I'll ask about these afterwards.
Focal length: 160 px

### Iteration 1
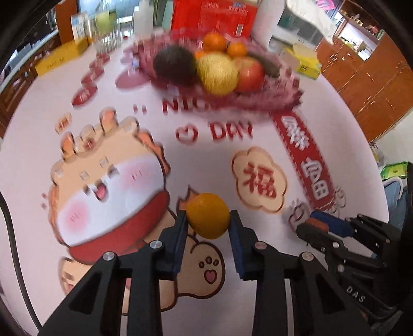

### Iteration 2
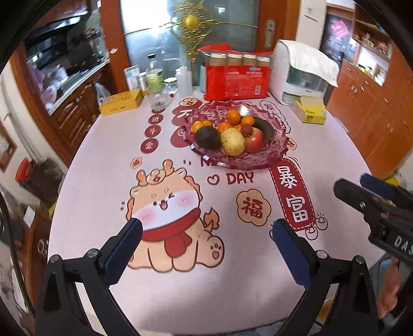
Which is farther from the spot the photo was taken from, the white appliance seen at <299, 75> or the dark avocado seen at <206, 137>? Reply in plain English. The white appliance is deeper.
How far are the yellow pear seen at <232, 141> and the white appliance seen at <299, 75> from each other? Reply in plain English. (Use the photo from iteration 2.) It comes to 0.468 m.
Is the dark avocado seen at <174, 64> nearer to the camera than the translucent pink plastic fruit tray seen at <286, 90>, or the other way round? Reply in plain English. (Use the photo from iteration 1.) The dark avocado is closest.
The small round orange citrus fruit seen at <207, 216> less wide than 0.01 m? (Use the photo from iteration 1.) No.
